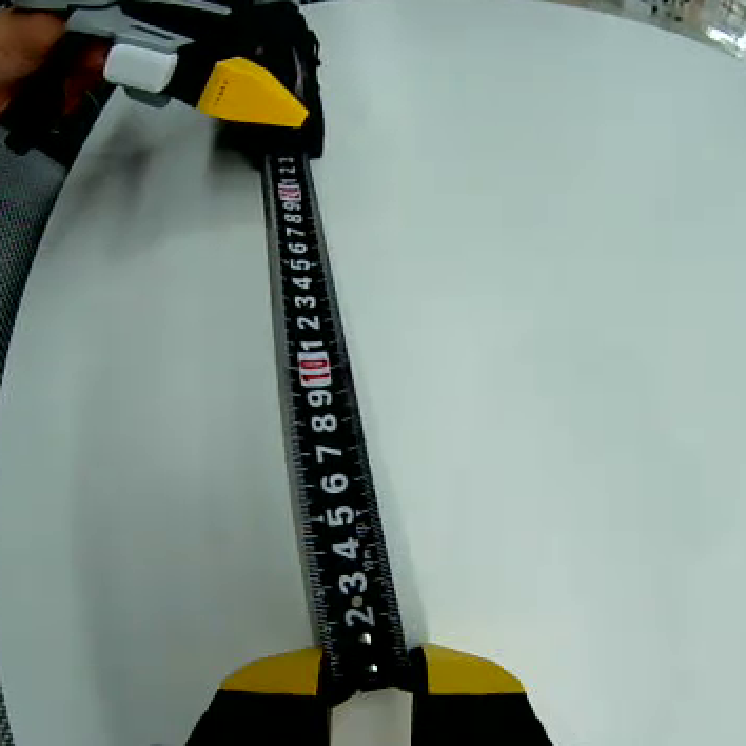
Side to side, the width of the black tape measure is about 0.8 inches.
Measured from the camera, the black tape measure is 4.6 inches away.
